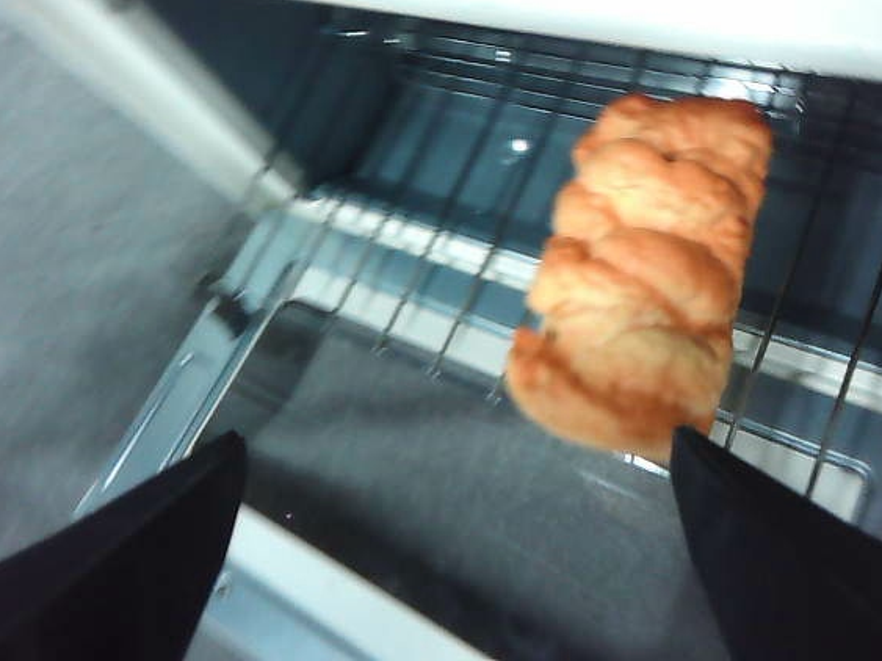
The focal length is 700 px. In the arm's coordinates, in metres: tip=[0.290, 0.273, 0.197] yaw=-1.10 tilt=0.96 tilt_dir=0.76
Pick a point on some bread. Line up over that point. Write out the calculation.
Bread: at (635, 293)
Where the gripper would land: (630, 583)
Offset right in the picture ≈ 0.027 m
Offset up in the picture ≈ 0.053 m
Picture right, in the arm's axes = (cos(yaw), sin(yaw)) = (cos(-1.10), sin(-1.10)) = (0.454, -0.891)
Picture up, in the arm's axes = (-sin(yaw), cos(yaw)) = (0.891, 0.454)
Move = offset right × picture right + offset up × picture up = 0.027 × (0.454, -0.891) + 0.053 × (0.891, 0.454) = (0.059, 0.000) m
Target = tip + move = (0.290, 0.273) + (0.059, 0.000) = (0.349, 0.273) m
Length of the move = √(0.059² + 0.000²) = 0.059 m
Lined up before moving (within 0.02 m)? 0.059 ≥ 0.02, so no
